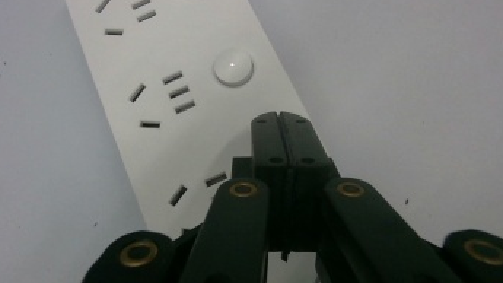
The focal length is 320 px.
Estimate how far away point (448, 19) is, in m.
0.150
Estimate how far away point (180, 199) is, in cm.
11.0
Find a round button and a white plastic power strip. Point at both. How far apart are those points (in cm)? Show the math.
Round button: at (234, 66), depth ~ 11.7 cm
White plastic power strip: at (190, 78), depth ~ 11.9 cm
Gap in the image plane ~ 1.7 cm
Depth gap = 11.9 - 11.7 = 0.2 cm
Distance = sqrt(gap in the image plane**2 + depth gap**2) = sqrt(1.7**2 + 0.2**2) = 1.7 cm
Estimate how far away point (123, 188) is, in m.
0.144
